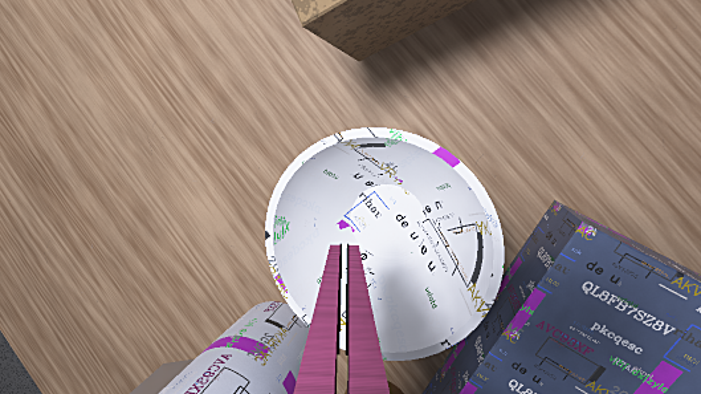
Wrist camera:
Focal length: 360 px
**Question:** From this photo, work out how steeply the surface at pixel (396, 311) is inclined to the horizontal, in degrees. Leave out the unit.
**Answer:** 55

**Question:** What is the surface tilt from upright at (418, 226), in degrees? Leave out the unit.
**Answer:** 90

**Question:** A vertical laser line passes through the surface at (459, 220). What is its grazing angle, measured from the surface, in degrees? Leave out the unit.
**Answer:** 35

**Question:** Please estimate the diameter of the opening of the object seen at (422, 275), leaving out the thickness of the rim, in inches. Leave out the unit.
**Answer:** 4.3

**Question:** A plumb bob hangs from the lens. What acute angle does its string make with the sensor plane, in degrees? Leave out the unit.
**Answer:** 71

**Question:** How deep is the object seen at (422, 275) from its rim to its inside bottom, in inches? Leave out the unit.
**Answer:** 1.8

